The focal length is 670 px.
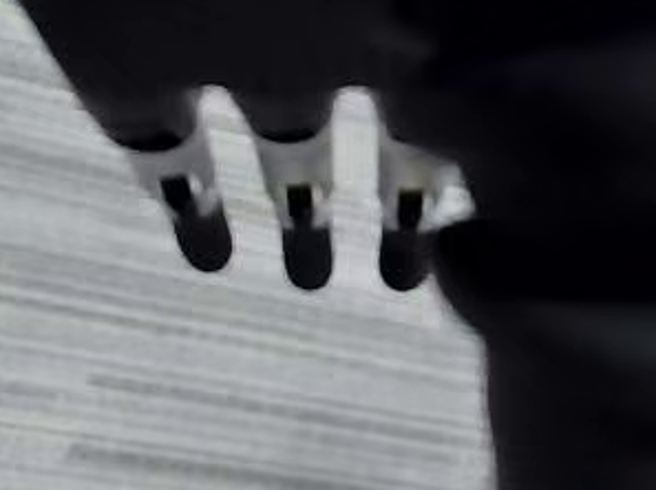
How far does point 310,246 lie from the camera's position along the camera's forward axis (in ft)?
0.582

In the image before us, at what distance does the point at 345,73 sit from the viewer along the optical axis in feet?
0.269

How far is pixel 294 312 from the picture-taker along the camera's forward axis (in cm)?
65.7

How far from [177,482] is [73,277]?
0.215 m

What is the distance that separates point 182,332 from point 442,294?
561 mm

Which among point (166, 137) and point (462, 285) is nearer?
point (462, 285)

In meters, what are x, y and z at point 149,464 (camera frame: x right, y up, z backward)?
(-0.153, -0.185, -0.542)

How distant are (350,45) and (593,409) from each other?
0.046 metres

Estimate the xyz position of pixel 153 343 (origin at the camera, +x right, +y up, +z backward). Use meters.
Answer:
(-0.160, -0.090, -0.602)

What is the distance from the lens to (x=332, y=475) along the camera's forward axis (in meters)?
0.573

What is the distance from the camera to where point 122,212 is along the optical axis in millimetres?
670

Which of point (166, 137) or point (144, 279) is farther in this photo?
point (144, 279)

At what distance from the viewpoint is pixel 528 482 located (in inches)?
2.97

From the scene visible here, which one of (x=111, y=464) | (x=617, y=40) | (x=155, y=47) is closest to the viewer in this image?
(x=617, y=40)

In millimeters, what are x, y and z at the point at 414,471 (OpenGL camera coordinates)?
(81, -209, -594)

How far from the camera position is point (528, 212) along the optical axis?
0.070 meters

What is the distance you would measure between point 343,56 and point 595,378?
44 millimetres

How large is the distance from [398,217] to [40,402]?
1.591ft

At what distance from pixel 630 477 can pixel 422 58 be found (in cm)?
4.8

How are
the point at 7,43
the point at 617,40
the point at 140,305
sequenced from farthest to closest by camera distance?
the point at 7,43 > the point at 140,305 > the point at 617,40

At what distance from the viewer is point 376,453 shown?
1.951ft

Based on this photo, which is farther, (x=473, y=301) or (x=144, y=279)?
(x=144, y=279)

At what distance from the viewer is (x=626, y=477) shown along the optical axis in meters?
0.068
